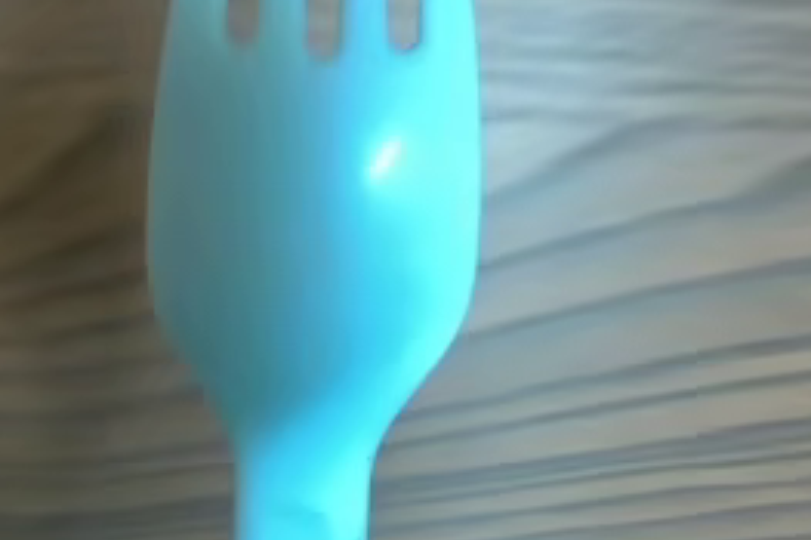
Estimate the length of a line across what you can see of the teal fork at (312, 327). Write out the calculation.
Physical size ≈ 2.7 cm
Edge pixels: (164, 327), (457, 327)
Size in pixels = 457 − 164 = 293 px
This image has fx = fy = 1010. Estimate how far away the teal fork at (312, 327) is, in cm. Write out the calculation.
Depth = focal length × physical size / size in pixels = 1010 × 2.7 / 293 = 9.3 cm
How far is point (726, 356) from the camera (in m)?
0.199
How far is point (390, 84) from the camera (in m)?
0.088
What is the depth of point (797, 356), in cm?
19.9
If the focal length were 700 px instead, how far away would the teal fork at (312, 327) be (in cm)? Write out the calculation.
Depth = focal length × physical size / size in pixels = 700 × 2.7 / 293 = 6.5 cm
